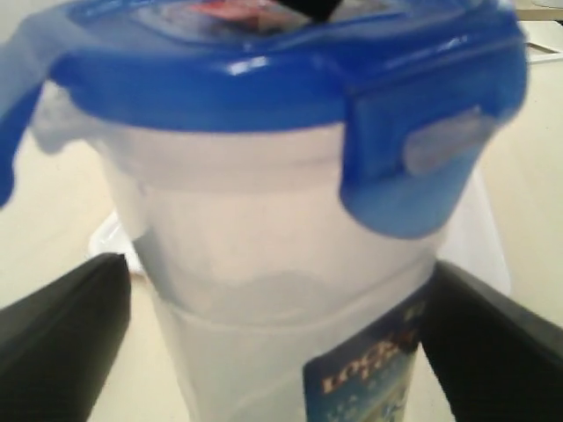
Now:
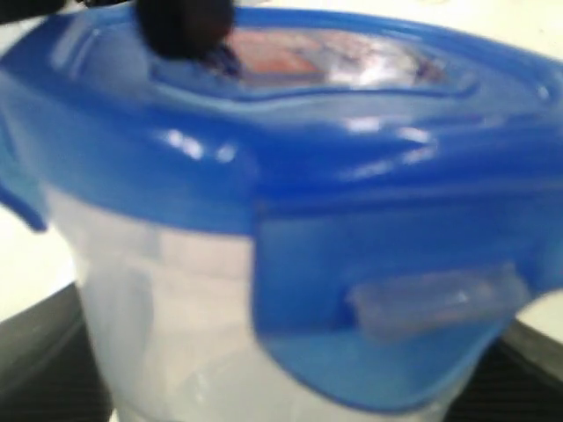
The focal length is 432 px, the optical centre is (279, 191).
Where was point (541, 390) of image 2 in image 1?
on the gripper
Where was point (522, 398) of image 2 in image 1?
on the gripper
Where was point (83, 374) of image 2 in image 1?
on the gripper
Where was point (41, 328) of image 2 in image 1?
on the gripper
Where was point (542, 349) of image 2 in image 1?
on the gripper
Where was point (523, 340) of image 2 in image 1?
on the gripper
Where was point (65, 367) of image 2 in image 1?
on the gripper
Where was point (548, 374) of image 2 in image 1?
on the gripper
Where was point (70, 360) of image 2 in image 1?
on the gripper
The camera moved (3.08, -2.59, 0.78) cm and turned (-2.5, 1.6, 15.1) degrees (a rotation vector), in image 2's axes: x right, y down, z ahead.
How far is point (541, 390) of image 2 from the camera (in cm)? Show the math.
Same point in image 1: it moves with the camera, so can't triangulate
Estimated depth ≈ 6.4 cm
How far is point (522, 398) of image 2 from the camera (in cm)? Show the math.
Same point in image 1: it moves with the camera, so can't triangulate
Estimated depth ≈ 6.8 cm
